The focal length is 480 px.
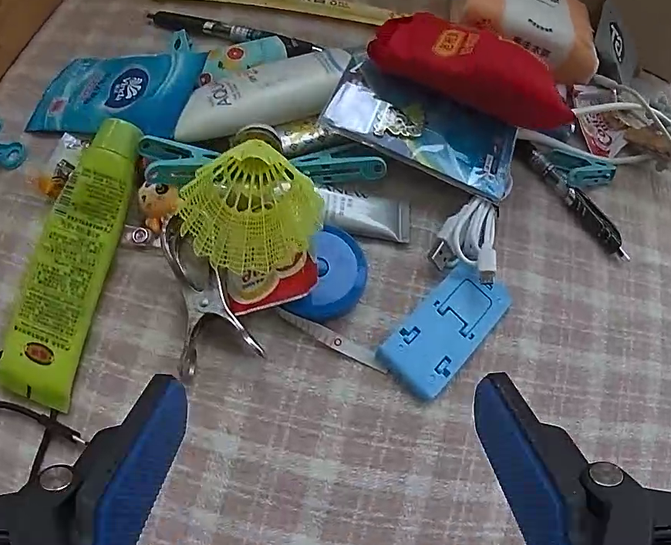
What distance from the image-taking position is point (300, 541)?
0.600 feet

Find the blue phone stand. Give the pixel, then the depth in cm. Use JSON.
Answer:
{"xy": [445, 339], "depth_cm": 21.7}

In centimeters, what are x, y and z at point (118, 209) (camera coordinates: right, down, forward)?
(-10.4, -3.0, 21.0)

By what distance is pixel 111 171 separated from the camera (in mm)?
207

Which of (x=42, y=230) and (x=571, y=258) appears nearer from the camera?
(x=42, y=230)

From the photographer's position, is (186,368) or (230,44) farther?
(230,44)

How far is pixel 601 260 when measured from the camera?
0.251 meters

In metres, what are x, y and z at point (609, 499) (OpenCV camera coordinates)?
(0.046, 0.039, 0.063)

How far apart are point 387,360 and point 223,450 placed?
8.4cm

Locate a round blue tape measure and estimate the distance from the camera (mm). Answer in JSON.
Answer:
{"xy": [335, 274], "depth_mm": 216}

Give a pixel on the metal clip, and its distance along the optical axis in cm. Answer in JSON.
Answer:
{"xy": [204, 301], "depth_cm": 20.0}

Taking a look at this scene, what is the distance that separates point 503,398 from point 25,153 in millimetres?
278

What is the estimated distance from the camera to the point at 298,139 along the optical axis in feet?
0.793

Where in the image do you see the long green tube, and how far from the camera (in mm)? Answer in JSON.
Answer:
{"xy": [73, 262], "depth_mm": 200}

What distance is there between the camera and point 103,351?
0.664 ft

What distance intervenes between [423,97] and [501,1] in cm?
10.3

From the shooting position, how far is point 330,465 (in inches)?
7.75

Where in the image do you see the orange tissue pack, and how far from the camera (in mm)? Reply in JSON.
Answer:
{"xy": [528, 15], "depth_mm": 256}

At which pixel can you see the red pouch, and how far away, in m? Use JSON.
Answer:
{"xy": [467, 69], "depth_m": 0.206}

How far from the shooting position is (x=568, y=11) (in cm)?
26.7

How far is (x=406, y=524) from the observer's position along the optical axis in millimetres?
190

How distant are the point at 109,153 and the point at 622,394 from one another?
29.6cm

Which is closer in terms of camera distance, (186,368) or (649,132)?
(186,368)
